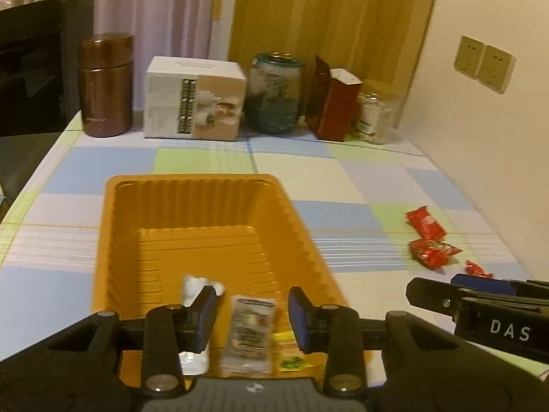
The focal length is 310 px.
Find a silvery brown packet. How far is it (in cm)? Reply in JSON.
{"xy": [252, 331], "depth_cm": 26.9}
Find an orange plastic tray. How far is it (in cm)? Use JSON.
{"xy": [124, 220], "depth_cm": 33.9}
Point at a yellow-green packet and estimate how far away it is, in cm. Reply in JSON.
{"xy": [291, 357], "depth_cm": 26.7}
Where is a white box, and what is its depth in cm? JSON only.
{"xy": [191, 99], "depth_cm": 53.0}
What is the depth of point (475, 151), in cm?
54.5
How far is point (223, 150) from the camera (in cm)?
56.8
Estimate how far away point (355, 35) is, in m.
0.635
